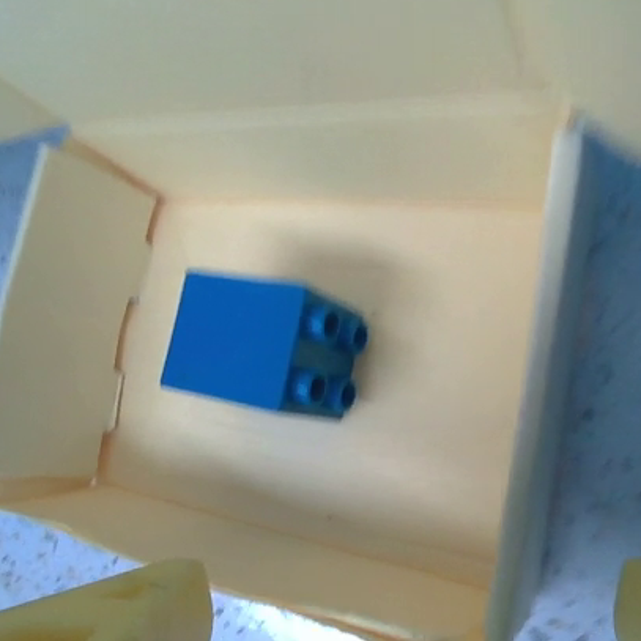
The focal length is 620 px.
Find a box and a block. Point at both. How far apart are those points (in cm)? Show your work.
Box: pixel (342, 134), depth ≈ 14.8 cm
Block: pixel (268, 345), depth ≈ 14.9 cm
Difference across the image ≈ 5.4 cm
Depth difference = 14.9 - 14.8 = 0.1 cm
Distance = √(difference across the image² + depth difference²) = √(5.4² + 0.1²) = 5.4 cm
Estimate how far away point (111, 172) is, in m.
0.196
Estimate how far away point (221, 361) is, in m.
0.153
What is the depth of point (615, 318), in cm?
15.1
